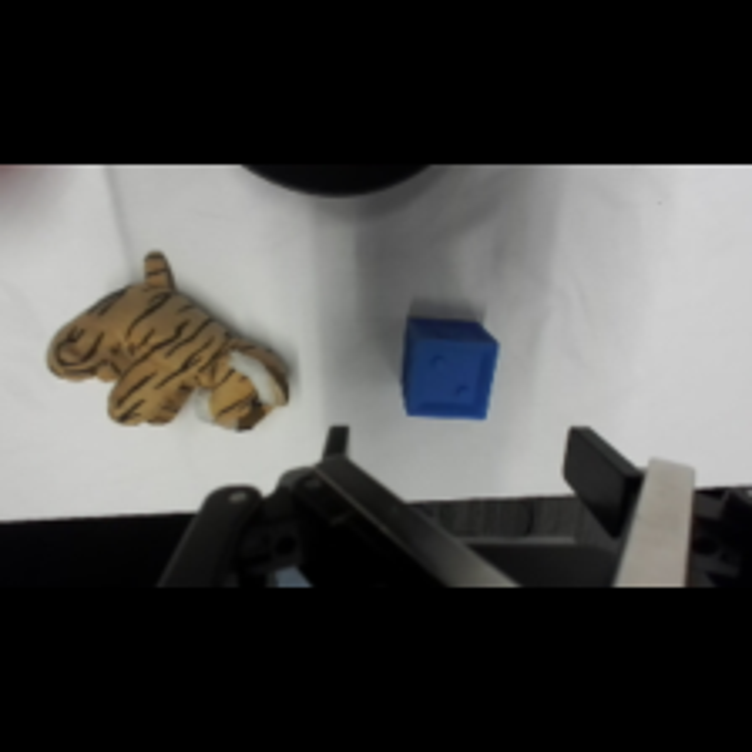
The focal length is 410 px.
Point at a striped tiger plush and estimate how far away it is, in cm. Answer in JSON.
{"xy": [159, 347], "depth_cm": 24.4}
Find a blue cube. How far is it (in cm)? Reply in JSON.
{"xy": [451, 367], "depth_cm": 25.9}
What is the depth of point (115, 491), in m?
0.34
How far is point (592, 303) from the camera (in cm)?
30.3
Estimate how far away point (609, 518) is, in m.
0.12
